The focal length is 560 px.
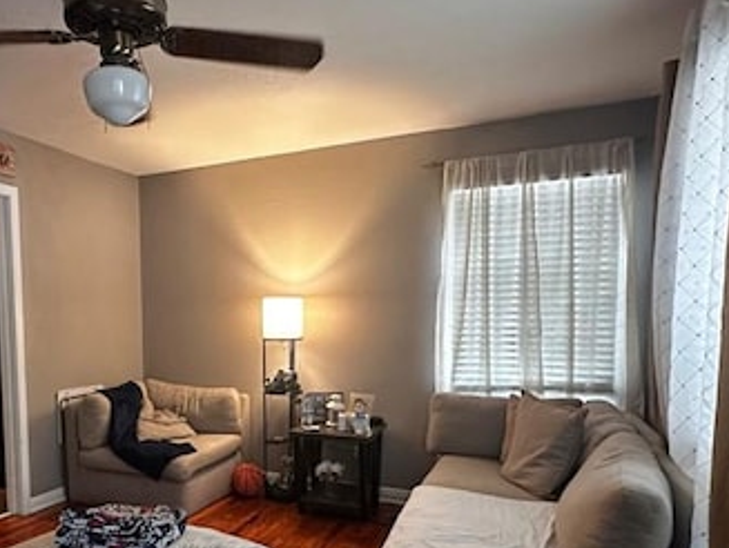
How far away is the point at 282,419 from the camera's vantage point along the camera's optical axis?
418 centimetres

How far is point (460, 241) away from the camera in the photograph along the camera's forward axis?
3.90 m

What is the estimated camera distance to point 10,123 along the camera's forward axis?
3.16 meters

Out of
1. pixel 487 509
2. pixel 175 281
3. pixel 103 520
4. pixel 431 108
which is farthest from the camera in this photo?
pixel 175 281

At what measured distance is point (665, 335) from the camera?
2.68 metres

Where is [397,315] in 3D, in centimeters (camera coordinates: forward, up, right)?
(401, -31, 19)

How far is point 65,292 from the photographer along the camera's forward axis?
3.66 meters

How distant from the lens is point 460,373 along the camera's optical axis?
12.5 ft

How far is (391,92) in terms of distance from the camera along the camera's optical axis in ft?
10.8

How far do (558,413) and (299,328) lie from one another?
1647 mm

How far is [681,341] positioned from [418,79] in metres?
1.73

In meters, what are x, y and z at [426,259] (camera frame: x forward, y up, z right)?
(3.99, 0.06, 0.36)

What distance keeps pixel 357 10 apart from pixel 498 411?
234cm

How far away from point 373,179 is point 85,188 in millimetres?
2093

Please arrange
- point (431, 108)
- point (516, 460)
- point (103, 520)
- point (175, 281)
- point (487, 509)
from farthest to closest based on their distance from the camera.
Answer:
1. point (175, 281)
2. point (431, 108)
3. point (516, 460)
4. point (487, 509)
5. point (103, 520)

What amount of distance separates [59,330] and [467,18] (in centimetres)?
303

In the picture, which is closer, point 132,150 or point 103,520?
point 103,520

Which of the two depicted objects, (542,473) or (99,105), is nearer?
(99,105)

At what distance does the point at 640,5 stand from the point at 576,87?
0.83 meters

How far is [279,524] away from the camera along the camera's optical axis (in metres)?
3.27

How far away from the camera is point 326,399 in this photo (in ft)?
12.7

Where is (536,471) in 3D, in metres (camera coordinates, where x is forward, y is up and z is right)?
(2.89, -0.99, 0.81)

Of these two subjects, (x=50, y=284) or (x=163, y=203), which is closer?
(x=50, y=284)
